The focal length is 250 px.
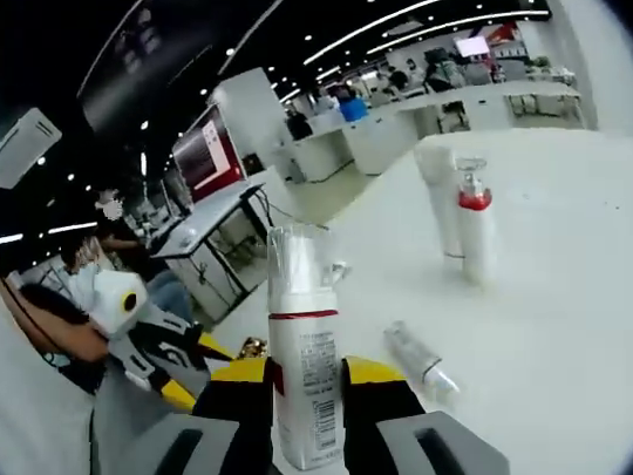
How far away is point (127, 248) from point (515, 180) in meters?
2.413

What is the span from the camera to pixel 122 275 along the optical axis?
20.8 cm

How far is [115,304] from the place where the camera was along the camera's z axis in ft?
0.603

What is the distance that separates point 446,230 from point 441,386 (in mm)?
188

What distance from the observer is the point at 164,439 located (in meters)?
0.041

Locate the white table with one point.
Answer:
(563,325)

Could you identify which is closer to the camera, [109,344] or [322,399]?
[322,399]

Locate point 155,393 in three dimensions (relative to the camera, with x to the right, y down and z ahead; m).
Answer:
(-0.170, 0.164, 0.182)

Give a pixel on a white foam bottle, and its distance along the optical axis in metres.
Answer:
[305, 360], 0.094 metres

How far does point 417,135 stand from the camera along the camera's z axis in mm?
2683

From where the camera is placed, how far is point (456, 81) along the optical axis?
3383 mm

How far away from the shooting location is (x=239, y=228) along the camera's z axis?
2.285 metres

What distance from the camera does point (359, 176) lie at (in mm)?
3323

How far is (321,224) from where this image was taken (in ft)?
8.423

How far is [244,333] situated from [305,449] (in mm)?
379

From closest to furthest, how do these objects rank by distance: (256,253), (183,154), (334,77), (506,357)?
(506,357) < (183,154) < (256,253) < (334,77)

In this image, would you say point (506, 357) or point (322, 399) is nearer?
point (322, 399)

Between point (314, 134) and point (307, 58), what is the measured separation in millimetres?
2691

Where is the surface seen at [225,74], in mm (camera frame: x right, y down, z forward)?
(-1704, -3177, 3801)
